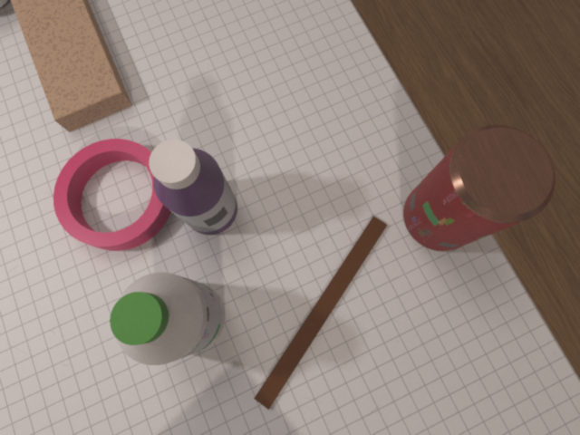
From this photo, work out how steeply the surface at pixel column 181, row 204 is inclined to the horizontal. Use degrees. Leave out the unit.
63
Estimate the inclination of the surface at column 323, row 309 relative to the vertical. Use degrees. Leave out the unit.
90
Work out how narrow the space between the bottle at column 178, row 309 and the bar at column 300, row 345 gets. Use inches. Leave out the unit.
2.1
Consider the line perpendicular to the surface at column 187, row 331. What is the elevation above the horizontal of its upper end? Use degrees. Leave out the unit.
35
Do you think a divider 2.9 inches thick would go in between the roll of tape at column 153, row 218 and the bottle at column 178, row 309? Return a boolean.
False
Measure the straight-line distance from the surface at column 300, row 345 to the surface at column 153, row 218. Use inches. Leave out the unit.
6.6
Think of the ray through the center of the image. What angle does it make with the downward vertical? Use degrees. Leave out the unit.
14
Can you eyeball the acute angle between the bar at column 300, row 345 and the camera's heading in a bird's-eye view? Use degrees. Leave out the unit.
38
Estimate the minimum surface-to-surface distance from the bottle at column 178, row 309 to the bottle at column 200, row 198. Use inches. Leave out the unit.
1.7
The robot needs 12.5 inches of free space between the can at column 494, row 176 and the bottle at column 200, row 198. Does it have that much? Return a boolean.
False
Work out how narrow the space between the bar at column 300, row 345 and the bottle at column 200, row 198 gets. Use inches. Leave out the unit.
4.1
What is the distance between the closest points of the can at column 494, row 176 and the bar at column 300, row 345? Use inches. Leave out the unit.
0.6
